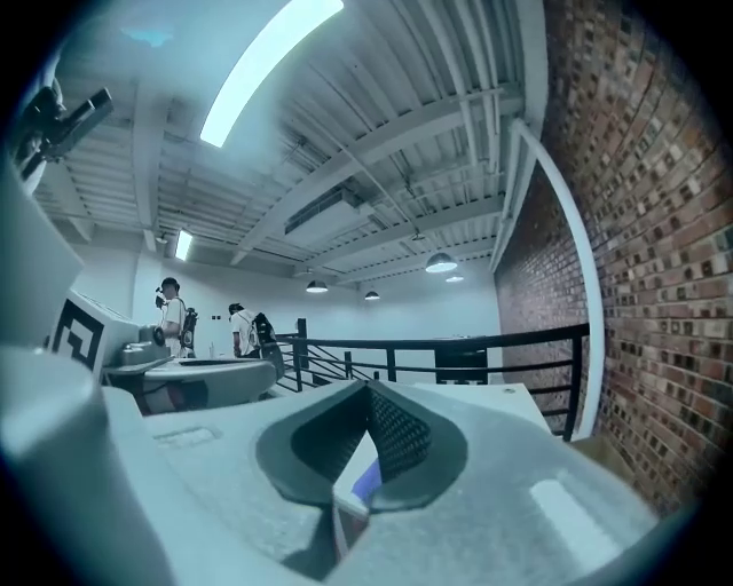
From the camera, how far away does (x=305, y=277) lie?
18.368 ft

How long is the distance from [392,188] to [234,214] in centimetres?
264.6

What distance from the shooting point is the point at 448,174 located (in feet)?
5.528

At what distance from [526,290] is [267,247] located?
17.618ft

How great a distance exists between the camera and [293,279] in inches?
206.35

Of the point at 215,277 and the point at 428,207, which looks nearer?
the point at 428,207

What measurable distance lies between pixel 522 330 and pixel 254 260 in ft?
21.146

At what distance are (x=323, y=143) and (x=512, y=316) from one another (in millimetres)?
4688

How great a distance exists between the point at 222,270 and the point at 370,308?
5040 millimetres

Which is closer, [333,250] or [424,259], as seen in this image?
[333,250]

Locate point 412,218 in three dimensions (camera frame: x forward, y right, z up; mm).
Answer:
(3110, 858, 1489)

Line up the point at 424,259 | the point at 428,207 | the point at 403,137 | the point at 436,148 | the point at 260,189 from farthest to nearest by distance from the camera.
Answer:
the point at 424,259 → the point at 428,207 → the point at 260,189 → the point at 436,148 → the point at 403,137

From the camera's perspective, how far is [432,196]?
2.489 m

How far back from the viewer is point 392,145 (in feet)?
4.265

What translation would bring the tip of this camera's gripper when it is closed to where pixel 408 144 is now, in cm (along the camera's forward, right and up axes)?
(117.3, 37.6, 144.3)

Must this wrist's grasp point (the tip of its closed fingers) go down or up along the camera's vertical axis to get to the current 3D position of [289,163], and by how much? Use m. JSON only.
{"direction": "up", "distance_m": 1.639}

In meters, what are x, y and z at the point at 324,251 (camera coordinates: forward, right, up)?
(4.379, -1.134, 1.159)

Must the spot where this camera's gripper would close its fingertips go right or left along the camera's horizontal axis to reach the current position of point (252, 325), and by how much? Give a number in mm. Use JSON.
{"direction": "left", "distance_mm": 1411}

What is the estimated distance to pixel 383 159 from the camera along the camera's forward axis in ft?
5.872

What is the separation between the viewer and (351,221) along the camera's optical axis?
253.1 centimetres

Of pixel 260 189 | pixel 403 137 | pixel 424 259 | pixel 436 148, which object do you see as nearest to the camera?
pixel 403 137

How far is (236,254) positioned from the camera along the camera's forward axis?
10.992 feet

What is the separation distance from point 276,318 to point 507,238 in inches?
230.50

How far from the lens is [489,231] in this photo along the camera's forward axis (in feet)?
11.918

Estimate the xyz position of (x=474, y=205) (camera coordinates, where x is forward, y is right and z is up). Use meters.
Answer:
(2.520, 1.836, 1.556)

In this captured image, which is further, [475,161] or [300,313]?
[300,313]

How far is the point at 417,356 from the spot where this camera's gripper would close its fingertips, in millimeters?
6861
